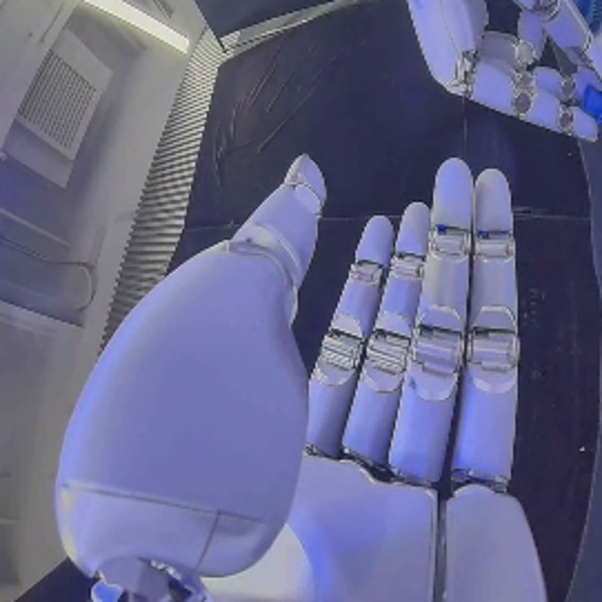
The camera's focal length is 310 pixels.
Is the spot at pixel (107, 121) nearer to the point the photo was taken from than the spot at pixel (534, 225)? Return a boolean. False
Give the 3D distance separating the spot at pixel (543, 358) and the spot at pixel (163, 205). Measure in cm. 145.9
So how far away from us is the spot at pixel (25, 169) in this picture? Measure in cm. 114.4
Compute the depth of the spot at pixel (83, 25) in camera coordinates. Measure in cm. 123.2
The spot at pixel (74, 29) — depth? Measure in cm. 119.1
Which has the larger distance to the camera, the spot at pixel (543, 358) or the spot at pixel (163, 205)? spot at pixel (163, 205)
